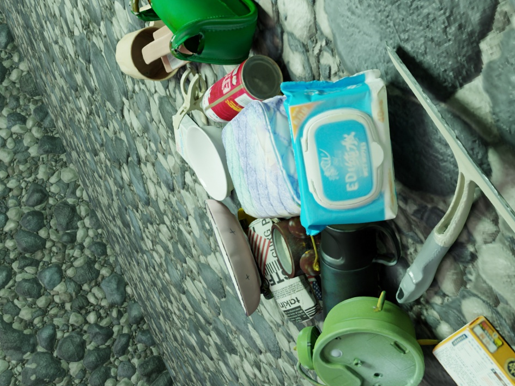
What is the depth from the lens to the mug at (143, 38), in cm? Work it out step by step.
Edge pixels: (150, 22), (165, 79)
Real size parallel to the image plane ≈ 9.7 cm
Apparent size = √((165 - 150)² + (79 - 22)²) = 59 px
Focal length ≈ 500 px
Depth = focal length × real size / apparent size = 500 × 9.7 / 59 = 82.2 cm
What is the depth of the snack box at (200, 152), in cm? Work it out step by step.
Edge pixels: (185, 114), (221, 200)
Real size parallel to the image plane ≈ 16.3 cm
Apparent size = √((221 - 185)² + (200 - 114)²) = 93 px
Depth = focal length × real size / apparent size = 500 × 16.3 / 93 = 87.6 cm
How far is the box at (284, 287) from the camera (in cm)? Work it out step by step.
Edge pixels: (253, 220), (309, 320)
Real size parallel to the image plane ≈ 16.8 cm
Apparent size = √((309 - 253)² + (320 - 220)²) = 115 px
Depth = focal length × real size / apparent size = 500 × 16.8 / 115 = 73.0 cm
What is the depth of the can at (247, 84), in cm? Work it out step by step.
Edge pixels: (202, 109), (279, 67)
Real size parallel to the image plane ≈ 10.8 cm
Apparent size = √((279 - 202)² + (109 - 67)²) = 88 px
Depth = focal length × real size / apparent size = 500 × 10.8 / 88 = 61.4 cm
